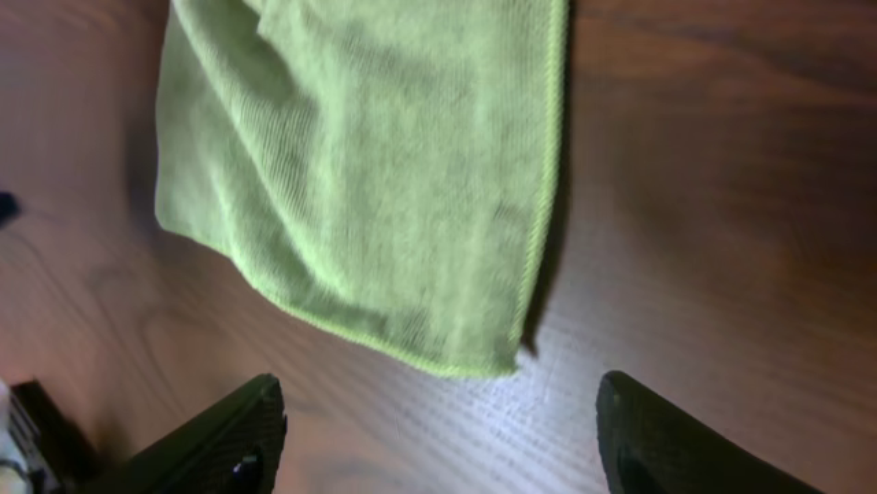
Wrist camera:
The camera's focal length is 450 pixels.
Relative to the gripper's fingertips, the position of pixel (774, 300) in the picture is higher.
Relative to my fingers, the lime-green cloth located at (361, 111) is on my left.
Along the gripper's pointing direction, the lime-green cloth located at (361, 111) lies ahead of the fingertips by 5.7 in.
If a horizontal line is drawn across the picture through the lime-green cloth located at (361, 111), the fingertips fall below it.
